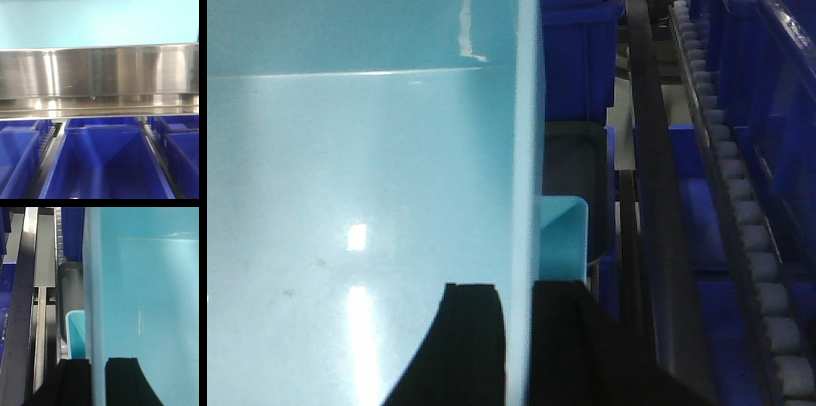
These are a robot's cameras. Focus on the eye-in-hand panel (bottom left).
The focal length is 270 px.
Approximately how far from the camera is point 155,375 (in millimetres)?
205

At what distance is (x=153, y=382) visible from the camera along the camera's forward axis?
20.6 cm

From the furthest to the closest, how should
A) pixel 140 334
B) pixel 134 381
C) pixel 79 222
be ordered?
pixel 79 222, pixel 140 334, pixel 134 381

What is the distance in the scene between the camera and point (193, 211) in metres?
0.216

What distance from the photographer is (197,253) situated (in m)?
0.233

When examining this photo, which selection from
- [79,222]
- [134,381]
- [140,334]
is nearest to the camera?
[134,381]

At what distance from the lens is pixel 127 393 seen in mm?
88

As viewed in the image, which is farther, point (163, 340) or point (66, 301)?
point (66, 301)

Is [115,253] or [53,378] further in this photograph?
[115,253]

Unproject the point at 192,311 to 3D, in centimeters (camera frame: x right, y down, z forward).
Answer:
(7.4, 0.4, 21.9)

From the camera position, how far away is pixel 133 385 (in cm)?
9.2

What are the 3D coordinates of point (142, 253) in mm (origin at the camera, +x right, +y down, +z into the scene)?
(37, -46, 233)

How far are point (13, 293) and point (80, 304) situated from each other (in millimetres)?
140

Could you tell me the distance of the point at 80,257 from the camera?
646 mm

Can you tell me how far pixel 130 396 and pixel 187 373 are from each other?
0.130 metres

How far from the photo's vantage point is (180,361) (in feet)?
0.674

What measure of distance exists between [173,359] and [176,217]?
0.371ft

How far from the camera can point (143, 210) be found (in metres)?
0.214

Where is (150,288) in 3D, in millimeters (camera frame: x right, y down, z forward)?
(42, -15, 222)

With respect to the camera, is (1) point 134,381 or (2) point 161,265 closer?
(1) point 134,381

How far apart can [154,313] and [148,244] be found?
2.49 inches

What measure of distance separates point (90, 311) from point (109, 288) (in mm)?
97
